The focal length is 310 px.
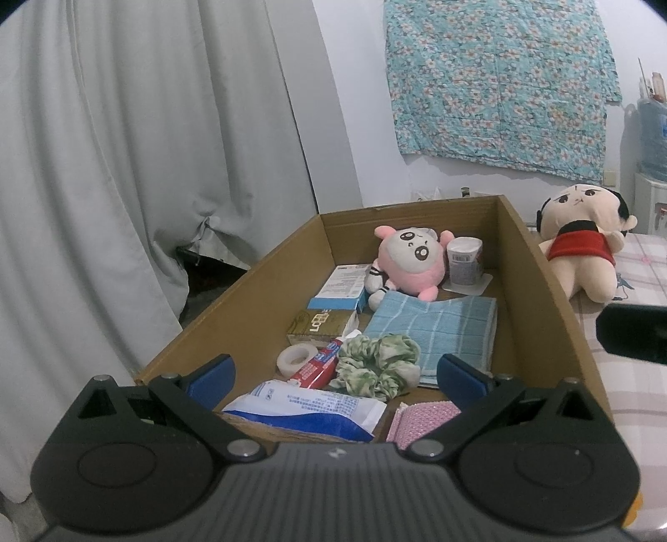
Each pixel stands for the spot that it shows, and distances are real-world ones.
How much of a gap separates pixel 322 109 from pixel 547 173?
4.031 feet

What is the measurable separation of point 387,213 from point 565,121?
1.549 m

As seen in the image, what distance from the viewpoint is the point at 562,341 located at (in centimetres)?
15.1

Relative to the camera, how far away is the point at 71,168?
687 millimetres

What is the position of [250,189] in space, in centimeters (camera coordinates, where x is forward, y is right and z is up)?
(131.2, -35.3, 46.3)

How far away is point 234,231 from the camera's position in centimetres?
134.8

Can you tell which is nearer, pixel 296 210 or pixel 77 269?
pixel 77 269

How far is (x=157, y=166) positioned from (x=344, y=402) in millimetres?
1241

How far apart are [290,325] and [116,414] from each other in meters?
0.335

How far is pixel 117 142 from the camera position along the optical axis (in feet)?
3.039

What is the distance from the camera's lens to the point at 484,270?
42.5cm

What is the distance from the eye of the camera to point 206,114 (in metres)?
1.172

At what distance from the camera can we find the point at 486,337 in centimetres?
30.6

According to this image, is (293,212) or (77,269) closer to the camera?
(77,269)

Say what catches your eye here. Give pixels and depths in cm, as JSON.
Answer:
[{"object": "blue-white packet", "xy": [309, 407], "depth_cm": 24.2}, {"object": "tape roll", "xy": [294, 359], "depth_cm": 37.2}, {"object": "green scrunchie", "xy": [377, 367], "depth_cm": 30.4}, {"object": "cardboard box", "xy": [538, 275], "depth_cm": 21.0}, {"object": "pink plush", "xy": [411, 263], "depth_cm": 40.7}, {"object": "white cup", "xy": [465, 261], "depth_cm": 39.1}]

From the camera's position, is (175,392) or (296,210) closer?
(175,392)

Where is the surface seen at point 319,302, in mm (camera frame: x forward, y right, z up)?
(432, -14, -11)

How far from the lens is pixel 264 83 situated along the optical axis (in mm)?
1246
